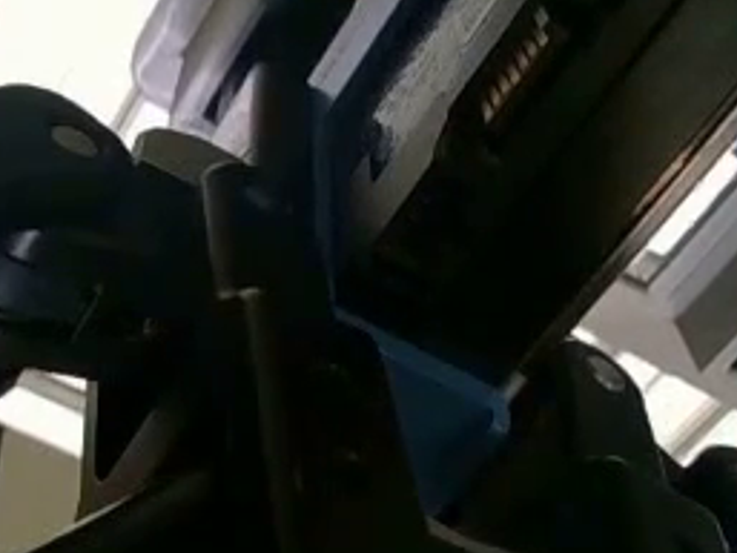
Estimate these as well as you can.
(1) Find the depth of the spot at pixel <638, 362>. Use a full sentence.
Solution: In this image, the depth of the spot at pixel <638, 362> is roughly 30.3 cm.
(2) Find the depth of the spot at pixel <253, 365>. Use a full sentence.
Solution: In this image, the depth of the spot at pixel <253, 365> is roughly 8.8 cm.
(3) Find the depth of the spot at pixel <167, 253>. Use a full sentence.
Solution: In this image, the depth of the spot at pixel <167, 253> is roughly 10.8 cm.
